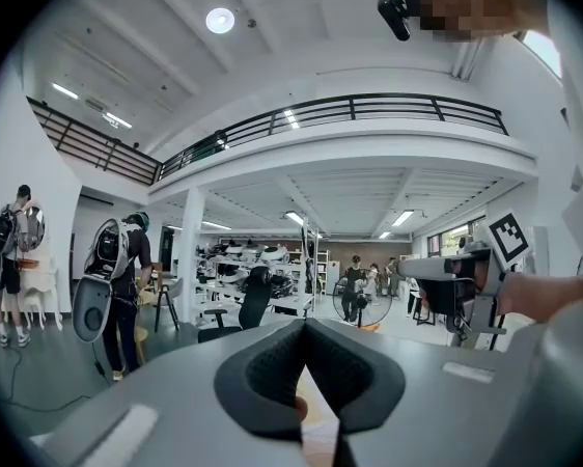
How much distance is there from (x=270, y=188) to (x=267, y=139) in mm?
1290

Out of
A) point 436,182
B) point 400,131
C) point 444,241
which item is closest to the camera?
point 400,131

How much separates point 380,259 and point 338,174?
4.269 metres

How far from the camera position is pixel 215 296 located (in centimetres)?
284.3

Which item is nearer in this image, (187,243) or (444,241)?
(187,243)

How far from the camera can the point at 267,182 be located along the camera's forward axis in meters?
2.914

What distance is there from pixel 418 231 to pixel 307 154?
565.0 cm

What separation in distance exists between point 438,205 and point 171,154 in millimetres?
8825

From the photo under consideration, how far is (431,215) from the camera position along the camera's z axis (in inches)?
143.49

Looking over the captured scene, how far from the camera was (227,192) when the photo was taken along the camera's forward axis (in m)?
3.500

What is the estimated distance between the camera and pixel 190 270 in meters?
2.370

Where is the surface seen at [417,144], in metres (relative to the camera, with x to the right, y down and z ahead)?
(1.360, -1.009, 1.292)

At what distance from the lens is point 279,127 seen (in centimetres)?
234.3

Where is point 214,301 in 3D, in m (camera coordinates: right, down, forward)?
(-1.511, 1.291, 2.740)

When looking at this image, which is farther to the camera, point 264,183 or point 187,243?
point 264,183

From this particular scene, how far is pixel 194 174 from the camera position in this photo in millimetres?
2649

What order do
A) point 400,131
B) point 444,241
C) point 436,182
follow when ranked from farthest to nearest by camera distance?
point 444,241
point 436,182
point 400,131

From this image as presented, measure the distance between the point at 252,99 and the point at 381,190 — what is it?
3797mm

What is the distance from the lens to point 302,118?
2.223 m

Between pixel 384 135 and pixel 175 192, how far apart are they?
12.220ft

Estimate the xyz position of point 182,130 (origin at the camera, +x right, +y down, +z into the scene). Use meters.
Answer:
(-3.454, -3.228, 3.941)

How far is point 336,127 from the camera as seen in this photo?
62.09 inches

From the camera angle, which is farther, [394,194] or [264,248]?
[394,194]
